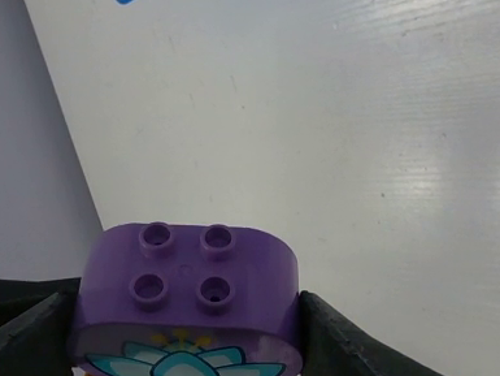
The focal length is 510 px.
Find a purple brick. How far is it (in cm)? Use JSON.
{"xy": [187, 294], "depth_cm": 12.5}
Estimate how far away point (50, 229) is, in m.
0.779
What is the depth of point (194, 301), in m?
0.123
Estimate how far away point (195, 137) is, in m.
0.509
